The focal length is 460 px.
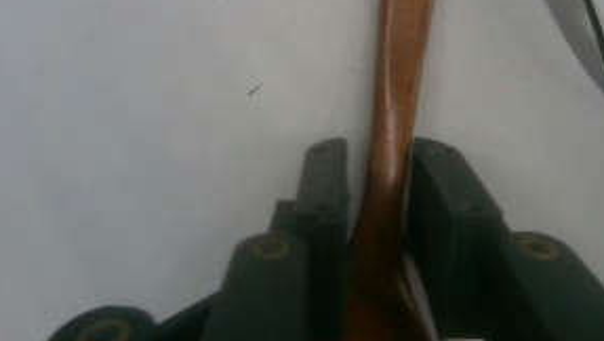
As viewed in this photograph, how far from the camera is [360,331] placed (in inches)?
3.58

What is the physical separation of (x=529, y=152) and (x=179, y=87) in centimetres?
8.9

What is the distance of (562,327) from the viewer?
0.159 ft

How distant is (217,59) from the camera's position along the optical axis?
11.8 cm

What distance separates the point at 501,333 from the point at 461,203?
1.9 centimetres

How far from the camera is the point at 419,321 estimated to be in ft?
0.297

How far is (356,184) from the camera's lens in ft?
0.333

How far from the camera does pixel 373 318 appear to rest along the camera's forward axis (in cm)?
9.1

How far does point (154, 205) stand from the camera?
119mm

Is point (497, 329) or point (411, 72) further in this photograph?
point (411, 72)

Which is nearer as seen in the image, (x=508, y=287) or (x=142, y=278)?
(x=508, y=287)

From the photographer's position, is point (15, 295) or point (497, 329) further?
point (15, 295)

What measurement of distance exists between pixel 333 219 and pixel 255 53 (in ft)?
0.204

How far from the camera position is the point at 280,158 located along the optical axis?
0.377 ft

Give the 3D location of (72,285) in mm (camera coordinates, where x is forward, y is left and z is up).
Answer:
(121, 57, -29)

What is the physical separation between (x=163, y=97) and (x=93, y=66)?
2.1 centimetres

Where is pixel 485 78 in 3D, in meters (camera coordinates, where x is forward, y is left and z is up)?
(0.109, -0.046, 0.023)

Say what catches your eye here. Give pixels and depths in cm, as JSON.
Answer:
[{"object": "brown wooden spoon", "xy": [403, 57], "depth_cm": 10.5}]
